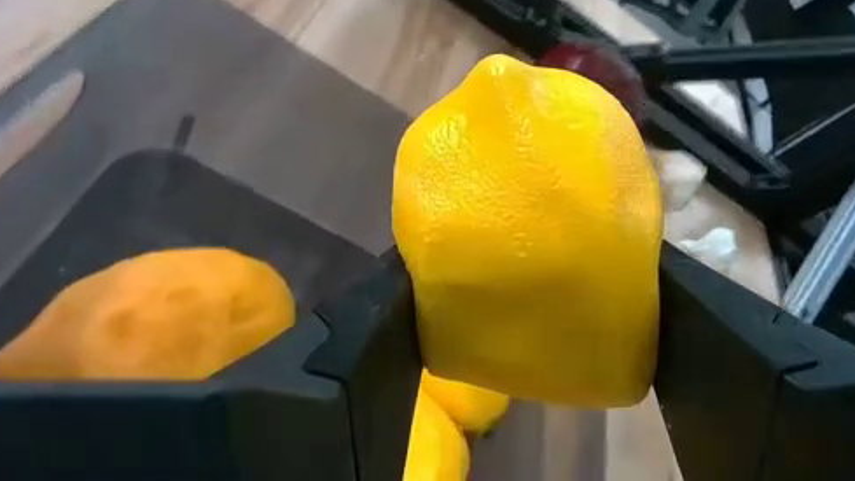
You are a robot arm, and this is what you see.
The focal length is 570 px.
- is the yellow lemon thinner than 0.023 meters across
Write 1 for yes and 0 for no.
= 0
- Tell me the distance from the camera to the yellow lemon. Use m.
= 0.083
